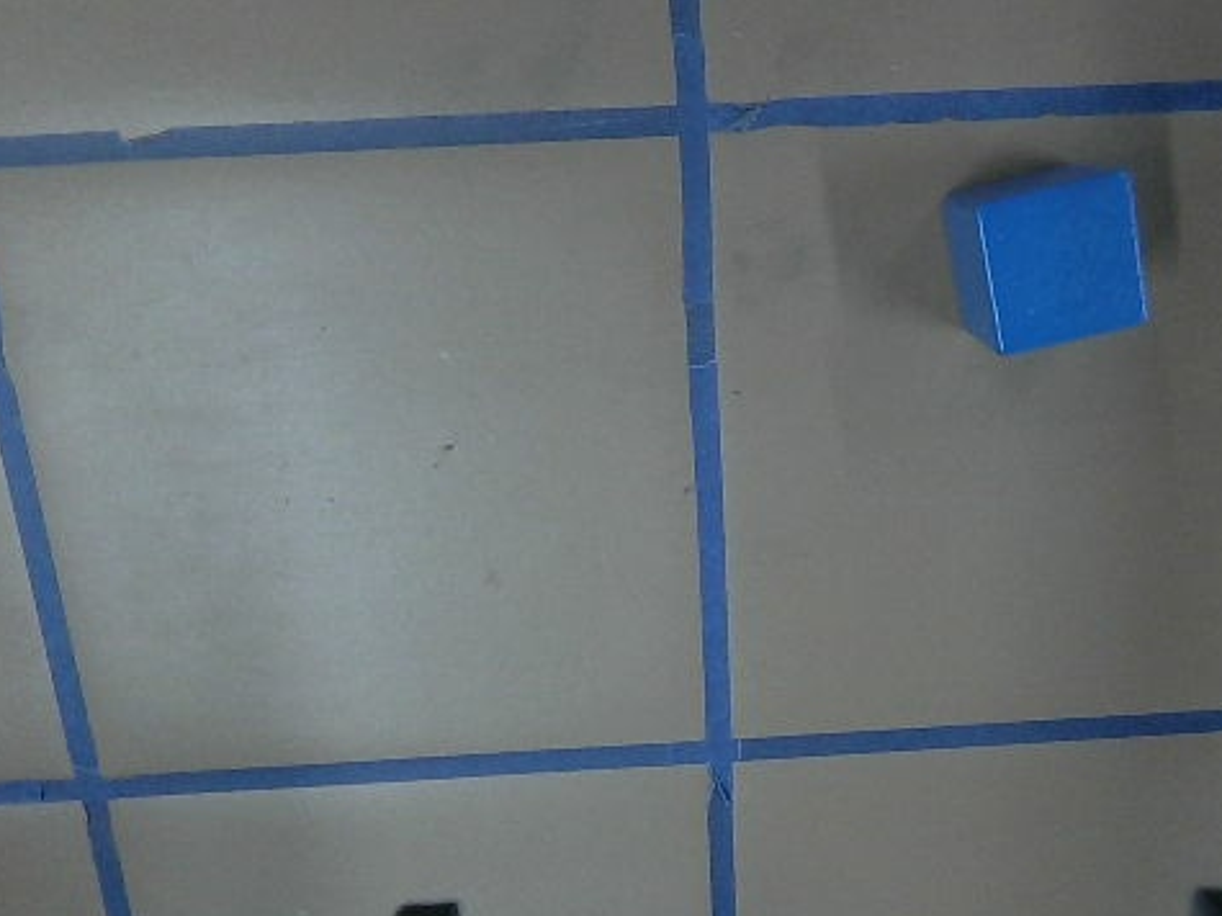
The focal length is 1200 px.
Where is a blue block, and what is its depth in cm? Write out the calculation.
Location: (1043, 245)
Opposite edges: (1032, 176), (1065, 340)
Apparent size = √((1065 − 1032)² + (340 − 176)²) = 167 px
Real size ≈ 5.3 cm
Depth = focal length × real size ÷ apparent size = 1200 × 5.3 ÷ 167 = 38.1 cm
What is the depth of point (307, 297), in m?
0.414
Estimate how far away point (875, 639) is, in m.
0.462
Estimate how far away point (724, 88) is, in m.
0.401
